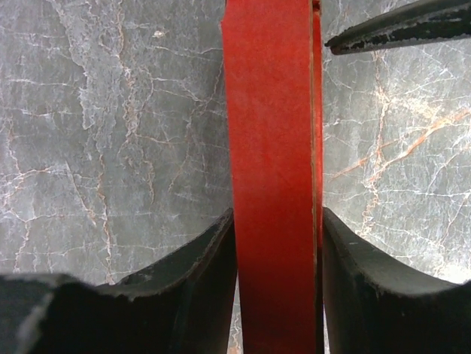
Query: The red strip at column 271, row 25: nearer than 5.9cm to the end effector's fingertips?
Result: No.
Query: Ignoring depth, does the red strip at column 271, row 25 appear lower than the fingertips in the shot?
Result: No.
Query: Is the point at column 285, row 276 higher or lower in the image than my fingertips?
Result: Lower.
